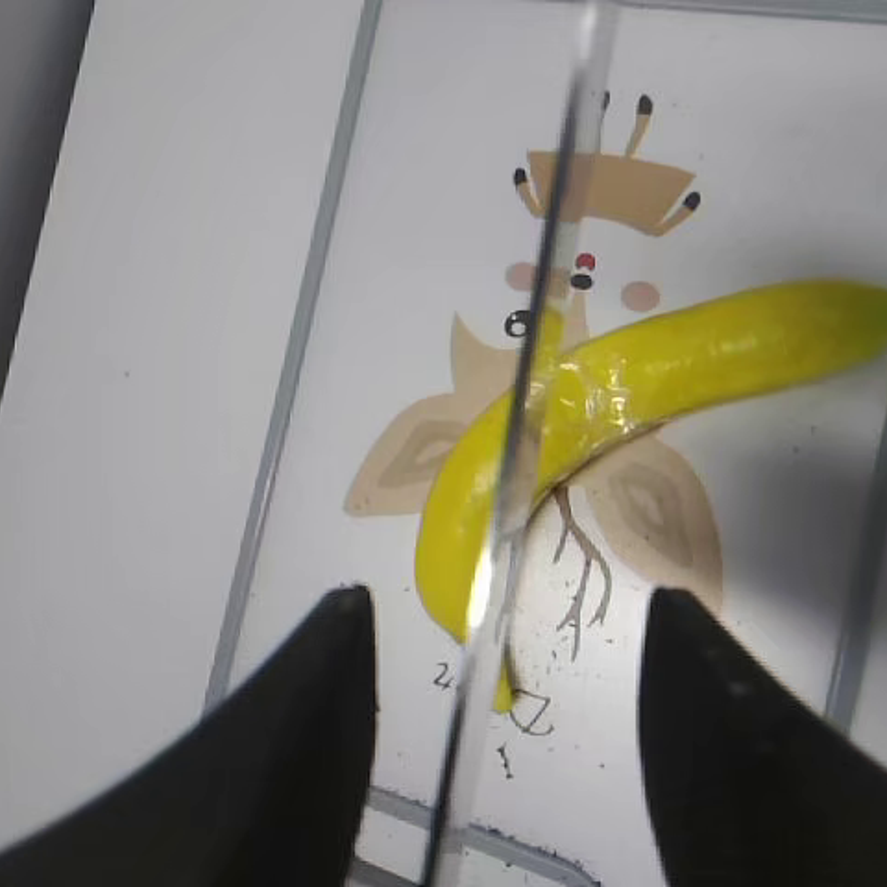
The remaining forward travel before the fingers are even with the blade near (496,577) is 0.17 m.
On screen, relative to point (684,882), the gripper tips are higher.
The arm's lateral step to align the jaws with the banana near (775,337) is 0.08 m to the right.
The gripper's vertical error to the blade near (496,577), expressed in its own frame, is 0.08 m down.
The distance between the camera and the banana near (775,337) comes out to 0.27 m.
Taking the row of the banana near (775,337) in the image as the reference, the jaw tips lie below it.
